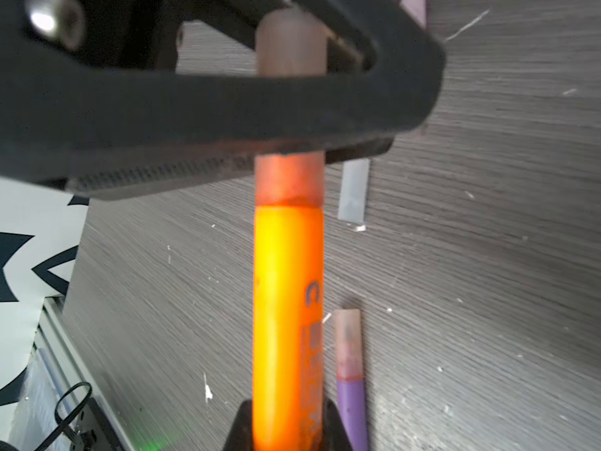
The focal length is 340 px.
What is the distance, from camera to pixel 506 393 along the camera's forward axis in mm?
158

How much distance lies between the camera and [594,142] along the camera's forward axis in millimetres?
150

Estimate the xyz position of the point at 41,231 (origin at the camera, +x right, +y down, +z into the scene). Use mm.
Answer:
(-387, 8, 493)

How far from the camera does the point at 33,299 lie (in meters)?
0.51

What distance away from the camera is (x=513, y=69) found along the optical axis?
17.1 cm

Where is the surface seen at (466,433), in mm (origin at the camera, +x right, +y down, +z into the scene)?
(78, 92, 165)

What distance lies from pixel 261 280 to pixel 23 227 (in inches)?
22.17

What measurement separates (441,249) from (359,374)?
78 millimetres

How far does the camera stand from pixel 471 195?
0.576 ft

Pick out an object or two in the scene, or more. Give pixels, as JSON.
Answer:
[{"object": "orange pen", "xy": [287, 295]}, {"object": "pale cap", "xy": [289, 46]}]

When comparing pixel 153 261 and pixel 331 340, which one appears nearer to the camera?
pixel 331 340

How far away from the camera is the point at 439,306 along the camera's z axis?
17.8cm

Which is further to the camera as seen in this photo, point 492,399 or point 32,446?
point 32,446

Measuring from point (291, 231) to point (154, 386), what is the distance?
318 mm

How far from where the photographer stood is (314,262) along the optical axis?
0.07 m

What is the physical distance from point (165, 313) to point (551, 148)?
0.31m

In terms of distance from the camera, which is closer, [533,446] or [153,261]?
[533,446]

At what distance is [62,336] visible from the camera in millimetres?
462
